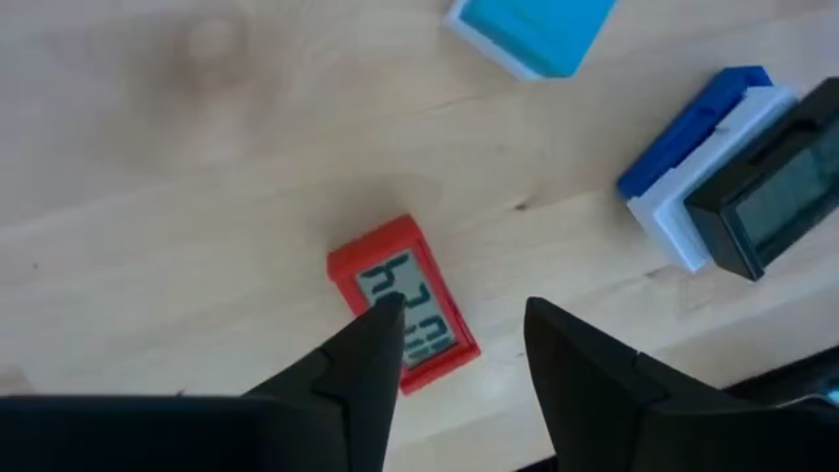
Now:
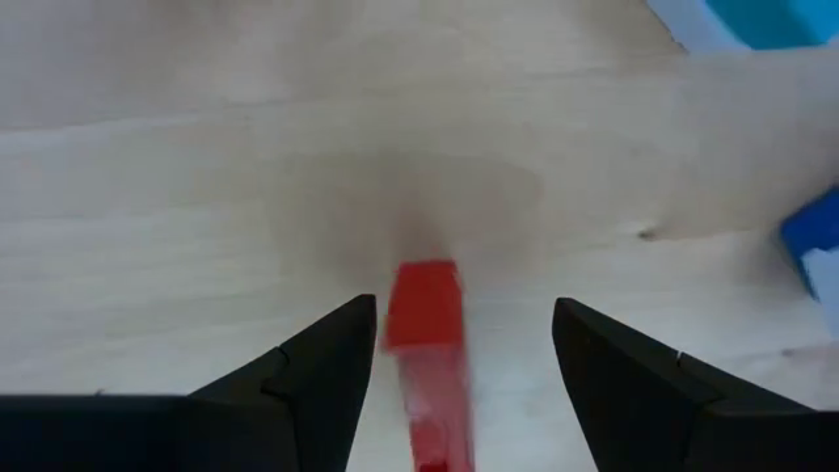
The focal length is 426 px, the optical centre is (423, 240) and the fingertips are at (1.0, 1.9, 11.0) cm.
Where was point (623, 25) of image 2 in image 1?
[469, 69]
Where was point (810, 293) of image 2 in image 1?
[646, 228]
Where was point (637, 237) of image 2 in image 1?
[516, 209]
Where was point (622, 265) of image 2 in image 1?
[510, 231]
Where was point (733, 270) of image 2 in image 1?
[592, 222]
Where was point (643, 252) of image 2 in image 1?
[523, 219]
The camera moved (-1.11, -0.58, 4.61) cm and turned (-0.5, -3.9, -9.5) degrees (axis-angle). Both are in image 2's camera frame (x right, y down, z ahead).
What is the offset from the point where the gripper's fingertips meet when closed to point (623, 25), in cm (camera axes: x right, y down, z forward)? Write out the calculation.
Match in image 1: (469, 69)
Lens distortion: small
Corrected for the turn = (469, 69) rotated by (0.5, 3.9, 9.5) degrees = (527, 75)
Parallax in x = 527 − 623 = -96 px
Pixels from centre = 527 − 423 = 104 px
Depth = (focal length × move right − pixels from centre × move ahead) ÷ parallax = (426 × (-1.11) − 104 × 4.61) ÷ (-96) = (-472.86 − 479.44) ÷ (-96) = -952.3 ÷ (-96) = 9.9 cm
Right of the camera = (x − centre x) × depth ÷ focal length = (623 − 423) × 9.9 ÷ 426 = 4.6 cm
Down from the camera = (y − centre y) × depth ÷ focal length = (25 − 240) × 9.9 ÷ 426 = -5.0 cm
From the fingertips = (right, down, depth) − fingertips = (4.6, -5.0, 9.9) − (1.0, 1.9, 11.0) = (3.6, -6.9, -1.1) cm
Between the fingers? no
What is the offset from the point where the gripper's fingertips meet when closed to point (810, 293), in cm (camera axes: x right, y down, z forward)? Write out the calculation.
Match in image 1: (646, 228)
Lens distortion: small
Corrected for the turn = (646, 228) rotated by (0.5, 3.9, 9.5) degrees = (683, 265)
Parallax in x = 683 − 810 = -127 px
Pixels from centre = 683 − 423 = 260 px
Depth = (focal length × move right − pixels from centre × move ahead) ÷ parallax = (426 × (-1.11) − 260 × 4.61) ÷ (-127) = (-472.86 − 1198.6) ÷ (-127) = -1671.46 ÷ (-127) = 13.2 cm
Right of the camera ≈ 12.2 cm
Down from the camera ≈ 1.6 cm
From the fingertips = (right, down, depth) − fingertips = (12.2, 1.6, 13.2) − (1.0, 1.9, 11.0) = (11.2, -0.3, 2.2) cm
Between the fingers? no
